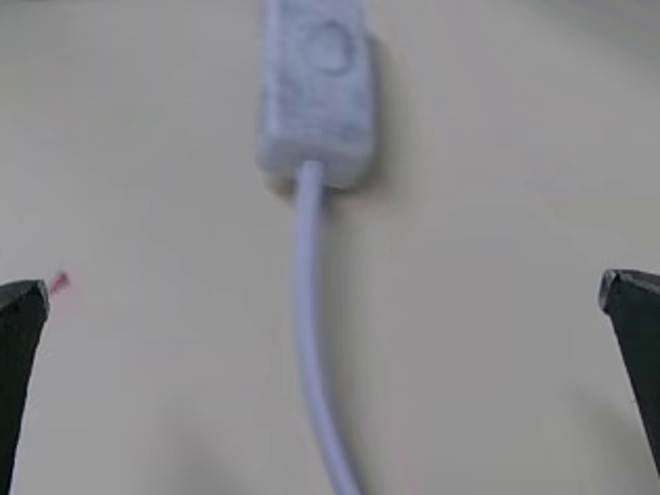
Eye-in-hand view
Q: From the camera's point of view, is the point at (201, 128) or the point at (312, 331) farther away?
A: the point at (201, 128)
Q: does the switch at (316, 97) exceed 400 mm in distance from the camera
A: no
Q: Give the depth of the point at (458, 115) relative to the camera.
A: 206 mm
